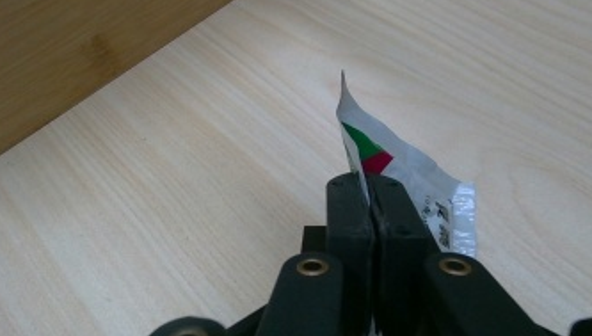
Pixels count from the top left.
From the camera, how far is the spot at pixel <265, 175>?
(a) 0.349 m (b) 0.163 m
(b) 0.163 m
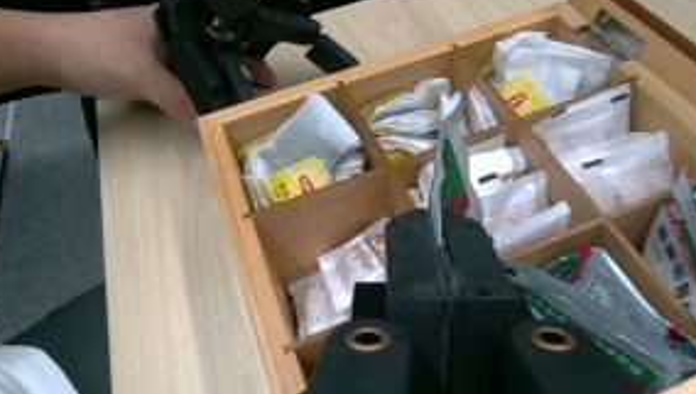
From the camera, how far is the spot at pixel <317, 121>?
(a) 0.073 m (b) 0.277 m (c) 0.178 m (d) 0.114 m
(b) 0.277 m
